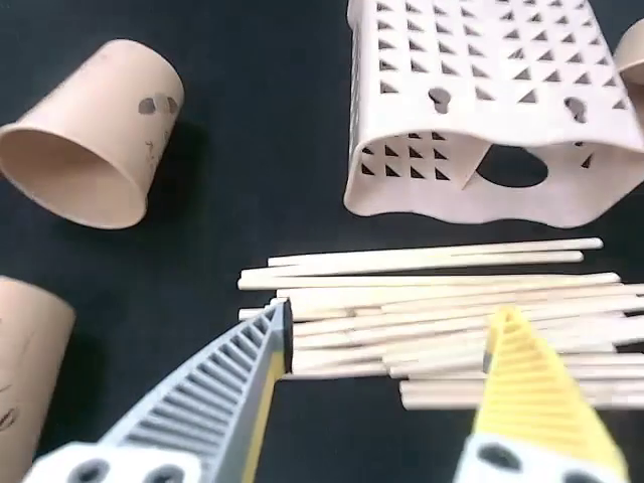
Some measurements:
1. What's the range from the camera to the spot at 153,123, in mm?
245 mm
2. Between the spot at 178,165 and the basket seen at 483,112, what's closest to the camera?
the basket seen at 483,112
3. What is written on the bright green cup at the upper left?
The cup is light brown, not green.
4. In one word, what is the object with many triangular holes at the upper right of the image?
Basket
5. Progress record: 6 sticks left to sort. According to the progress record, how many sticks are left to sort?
The record states that 6 sticks are left to sort.
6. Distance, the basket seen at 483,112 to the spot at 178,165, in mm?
177 mm
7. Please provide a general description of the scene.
Several items rest on a dark surface, including a pale plastic basket with triangular holes, a number of thin wooden sticks and some light brown cups. The two fingers of a gripper, one grey and one yellow, extend into view from the bottom of the image.
